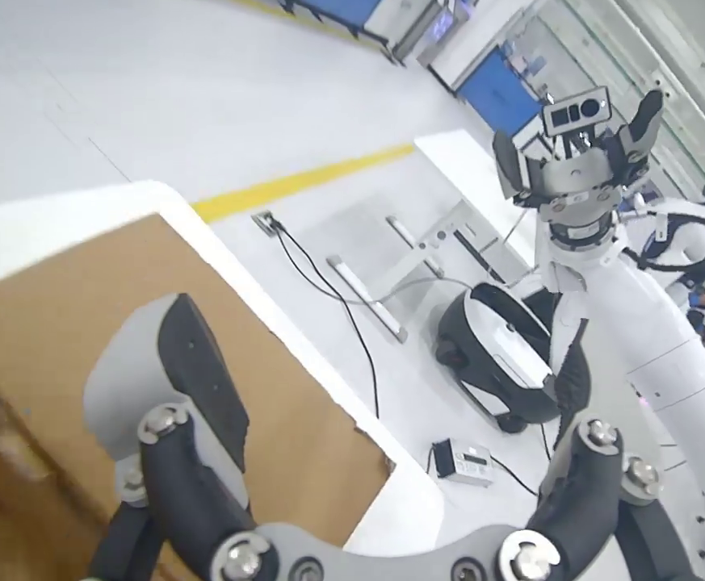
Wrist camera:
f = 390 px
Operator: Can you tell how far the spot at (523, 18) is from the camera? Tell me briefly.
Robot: The spot at (523, 18) sits 5082 millimetres from the camera.
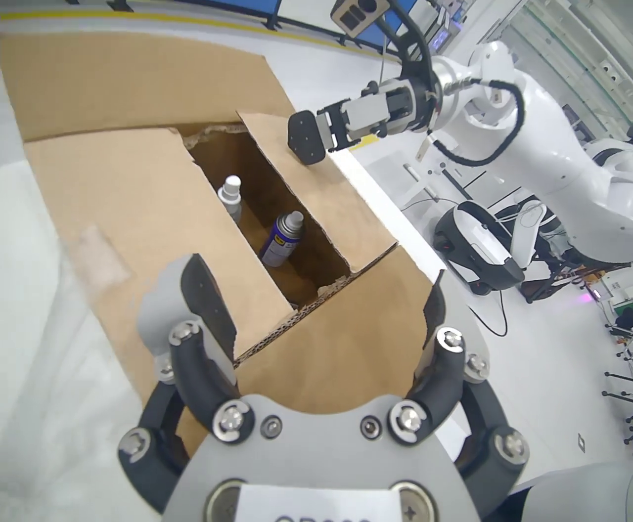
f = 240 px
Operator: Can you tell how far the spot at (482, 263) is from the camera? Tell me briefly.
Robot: The spot at (482, 263) sits 1606 millimetres from the camera.
